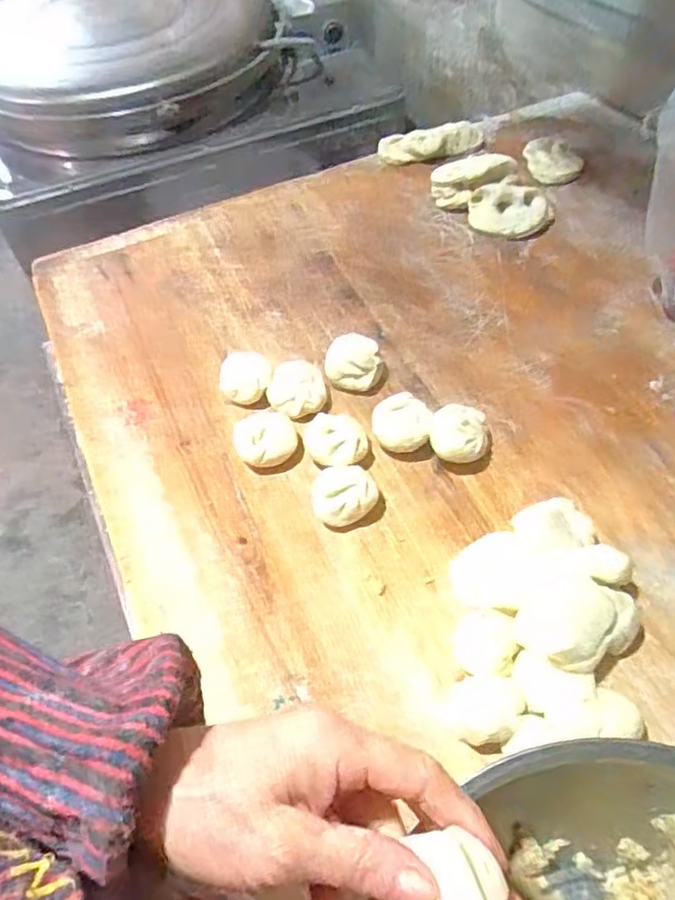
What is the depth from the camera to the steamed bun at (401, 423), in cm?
53.4
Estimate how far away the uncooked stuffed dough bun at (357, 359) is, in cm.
57.9
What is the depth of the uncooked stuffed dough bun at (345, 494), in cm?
50.3
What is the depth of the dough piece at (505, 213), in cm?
70.4
